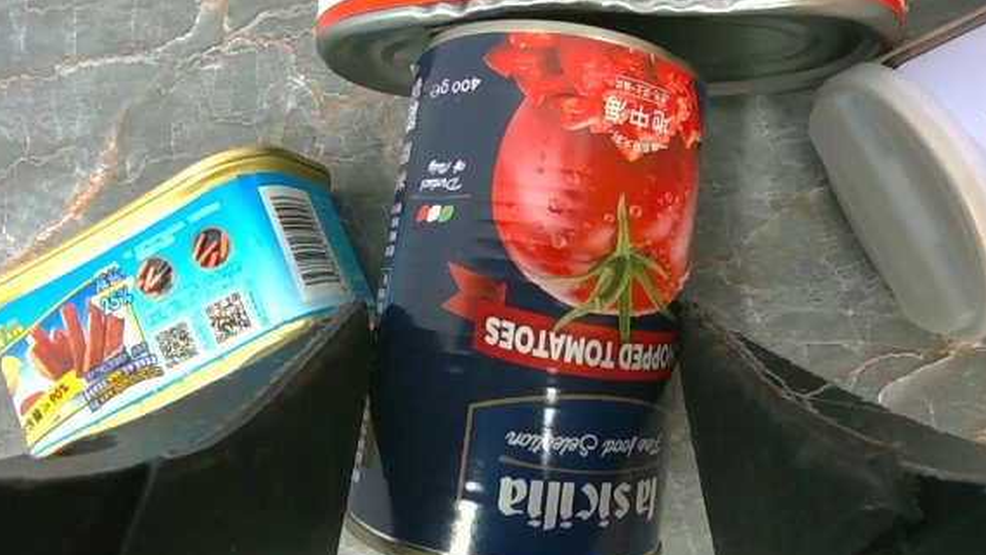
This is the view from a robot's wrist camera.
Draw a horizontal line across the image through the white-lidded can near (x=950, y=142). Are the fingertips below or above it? below
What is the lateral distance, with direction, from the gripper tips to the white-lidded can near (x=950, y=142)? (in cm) right: 8.0
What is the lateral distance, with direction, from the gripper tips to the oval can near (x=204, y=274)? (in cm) left: 7.9
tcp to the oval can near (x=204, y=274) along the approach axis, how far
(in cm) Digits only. 1.9
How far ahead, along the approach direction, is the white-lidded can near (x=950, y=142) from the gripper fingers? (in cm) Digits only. 1.3
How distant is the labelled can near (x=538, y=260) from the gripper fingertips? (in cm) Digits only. 2.5
